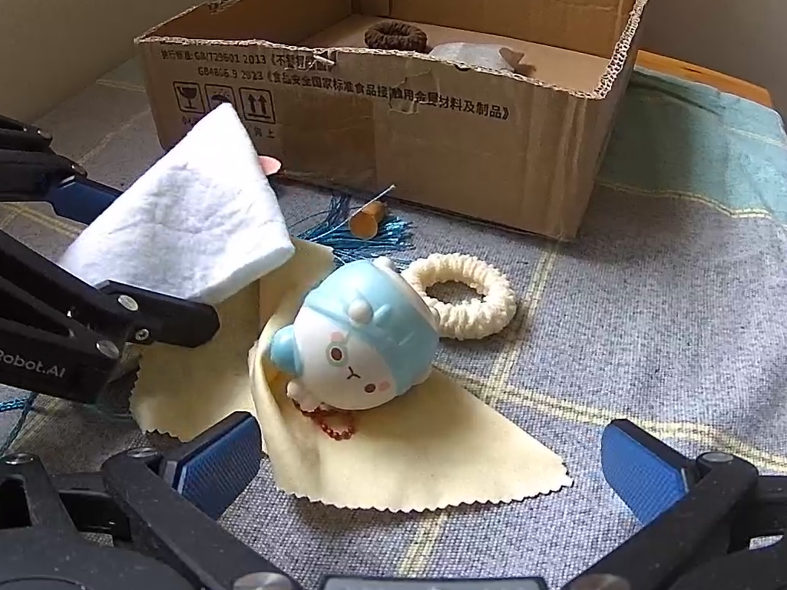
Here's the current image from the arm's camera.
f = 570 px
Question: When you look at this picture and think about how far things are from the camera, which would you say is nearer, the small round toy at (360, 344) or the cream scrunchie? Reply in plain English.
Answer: In the depth comparison of the small round toy at (360, 344) and the cream scrunchie, the closer one is the small round toy.

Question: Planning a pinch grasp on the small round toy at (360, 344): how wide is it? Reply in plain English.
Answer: The real-world width of the small round toy at (360, 344) is close to 0.050 m.

